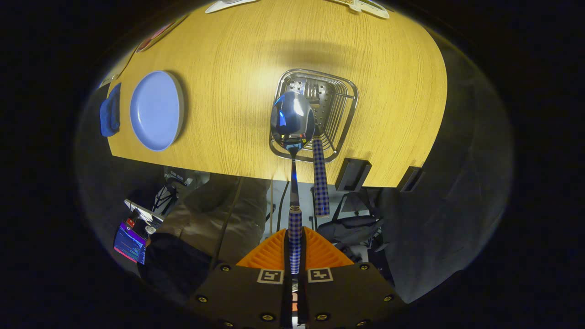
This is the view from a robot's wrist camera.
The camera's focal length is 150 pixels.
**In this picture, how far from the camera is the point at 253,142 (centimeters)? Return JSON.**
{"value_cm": 24.1}

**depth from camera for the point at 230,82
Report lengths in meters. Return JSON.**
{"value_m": 0.176}

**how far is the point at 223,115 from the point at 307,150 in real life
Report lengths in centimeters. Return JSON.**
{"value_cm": 15.7}

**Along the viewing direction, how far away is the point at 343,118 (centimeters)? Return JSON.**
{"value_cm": 21.0}

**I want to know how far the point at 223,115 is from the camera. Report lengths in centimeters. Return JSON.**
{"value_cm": 21.0}

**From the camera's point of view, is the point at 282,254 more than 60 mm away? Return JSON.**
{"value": true}

